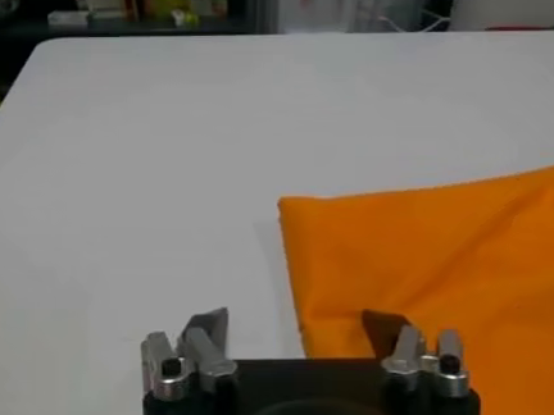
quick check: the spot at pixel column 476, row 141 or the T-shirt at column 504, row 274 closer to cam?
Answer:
the T-shirt at column 504, row 274
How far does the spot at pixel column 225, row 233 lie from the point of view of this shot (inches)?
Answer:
approximately 11.0 inches
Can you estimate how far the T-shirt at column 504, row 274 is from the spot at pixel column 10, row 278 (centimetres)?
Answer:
approximately 29.3 centimetres
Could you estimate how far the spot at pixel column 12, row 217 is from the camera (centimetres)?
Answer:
approximately 28.0 centimetres
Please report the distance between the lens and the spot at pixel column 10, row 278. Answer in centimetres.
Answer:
approximately 24.1 centimetres
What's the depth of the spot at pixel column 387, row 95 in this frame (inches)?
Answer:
approximately 17.6 inches
